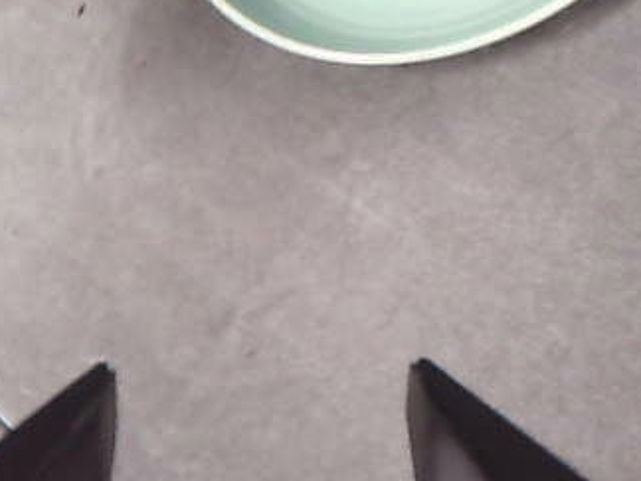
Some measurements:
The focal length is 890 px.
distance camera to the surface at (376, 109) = 12 inches
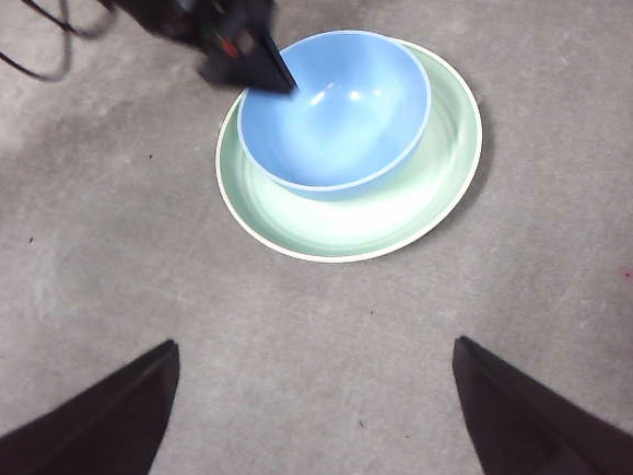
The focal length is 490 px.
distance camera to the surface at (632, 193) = 13 inches
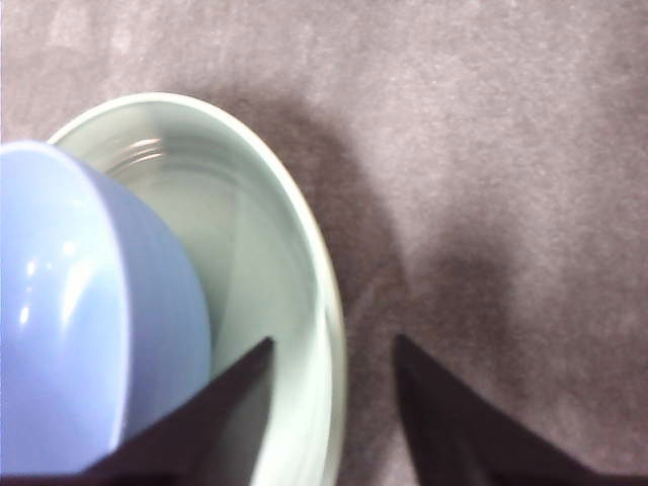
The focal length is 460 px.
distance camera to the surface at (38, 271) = 7 inches
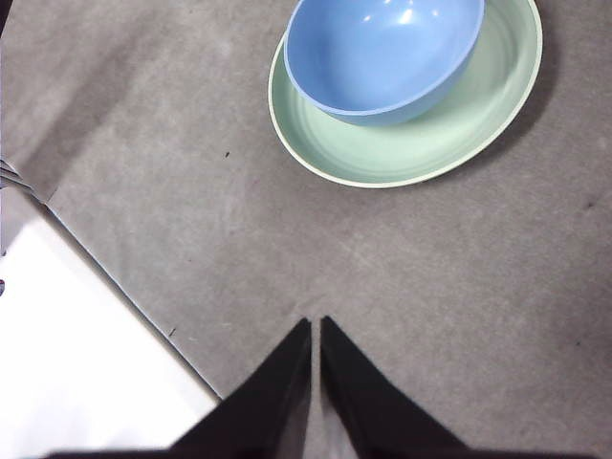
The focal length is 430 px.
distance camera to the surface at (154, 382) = 13 inches
